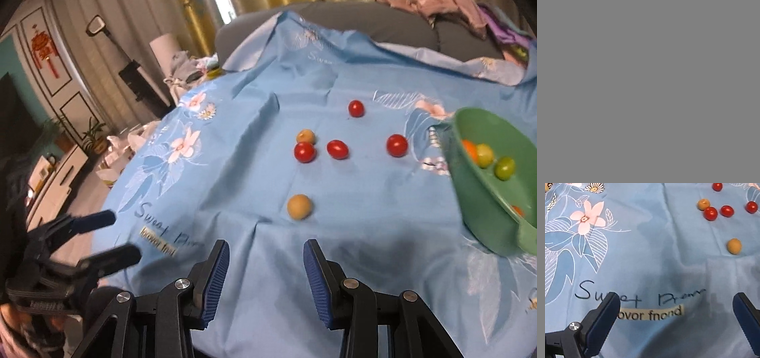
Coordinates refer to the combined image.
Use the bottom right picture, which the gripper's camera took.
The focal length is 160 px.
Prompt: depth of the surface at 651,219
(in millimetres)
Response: The camera is 267 millimetres from the surface at 651,219.

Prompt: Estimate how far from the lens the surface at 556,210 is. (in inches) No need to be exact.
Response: The camera is 11 inches from the surface at 556,210.

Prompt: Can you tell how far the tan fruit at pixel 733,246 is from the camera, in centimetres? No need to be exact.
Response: About 23 centimetres from the camera.

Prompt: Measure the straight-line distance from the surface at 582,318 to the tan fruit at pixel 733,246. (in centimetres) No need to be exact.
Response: Approximately 25 centimetres.

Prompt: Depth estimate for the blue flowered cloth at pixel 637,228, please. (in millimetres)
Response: Its depth is about 262 millimetres.

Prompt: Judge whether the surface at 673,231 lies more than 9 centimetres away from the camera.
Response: Yes

